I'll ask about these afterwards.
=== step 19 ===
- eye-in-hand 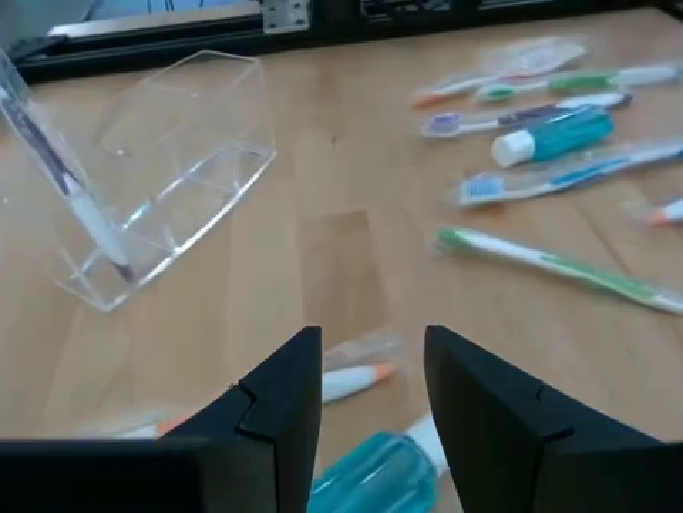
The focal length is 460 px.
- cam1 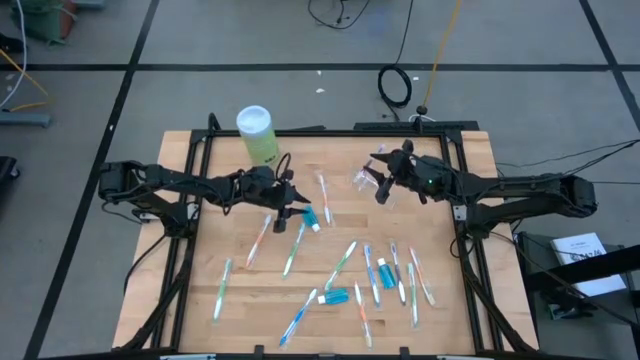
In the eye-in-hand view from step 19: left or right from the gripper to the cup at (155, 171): left
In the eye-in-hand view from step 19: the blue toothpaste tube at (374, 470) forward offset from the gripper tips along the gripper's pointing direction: 1.9 inches
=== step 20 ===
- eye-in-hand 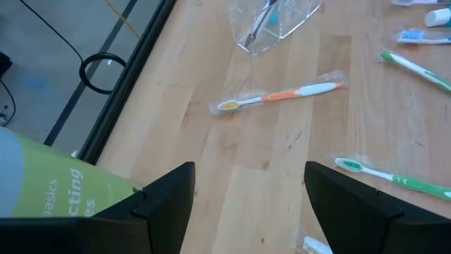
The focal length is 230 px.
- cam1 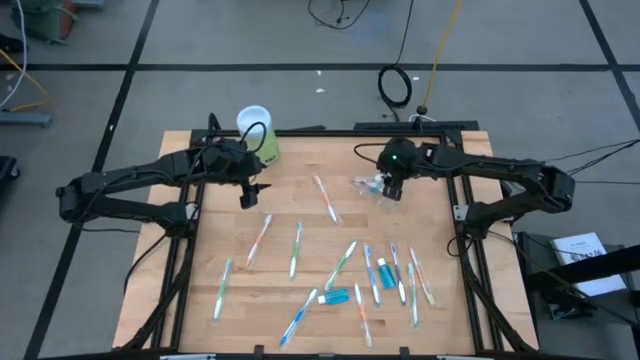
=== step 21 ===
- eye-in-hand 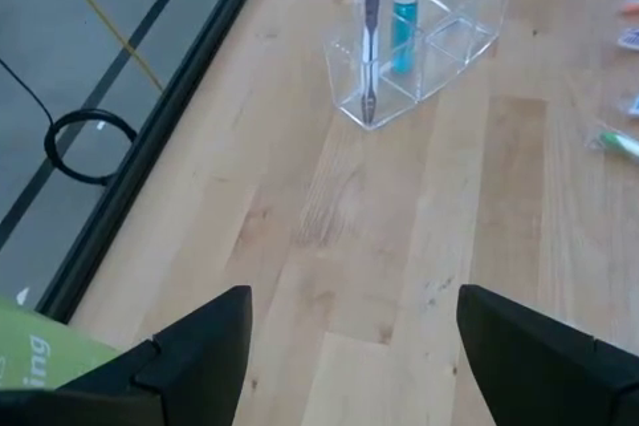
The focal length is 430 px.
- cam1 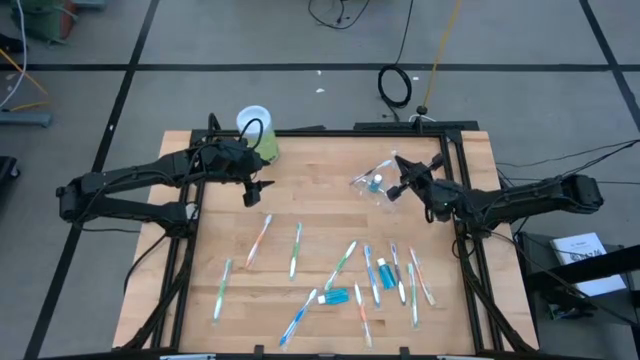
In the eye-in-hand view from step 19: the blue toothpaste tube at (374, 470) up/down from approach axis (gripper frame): 3.4 inches down
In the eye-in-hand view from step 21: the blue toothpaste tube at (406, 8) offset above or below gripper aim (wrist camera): 4.1 inches up
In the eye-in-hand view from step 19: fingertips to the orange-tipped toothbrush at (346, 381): 0.1 inches to the left / 3.1 inches down / 3.9 inches forward
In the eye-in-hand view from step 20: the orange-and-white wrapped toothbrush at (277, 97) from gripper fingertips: 9.8 inches
